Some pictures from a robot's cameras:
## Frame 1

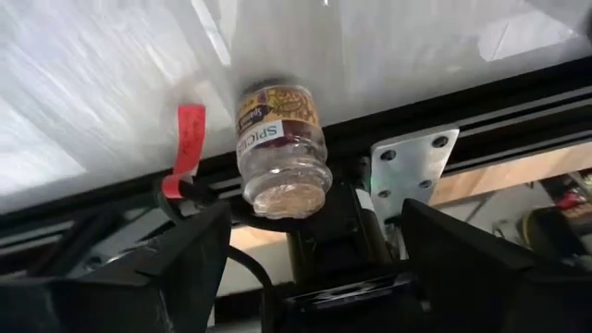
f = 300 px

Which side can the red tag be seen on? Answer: left
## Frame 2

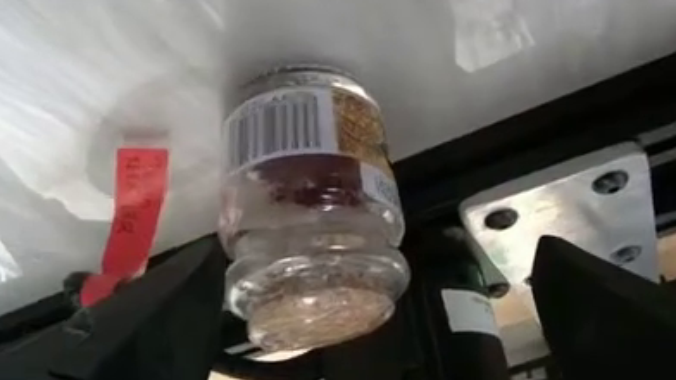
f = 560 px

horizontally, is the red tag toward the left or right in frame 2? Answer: left
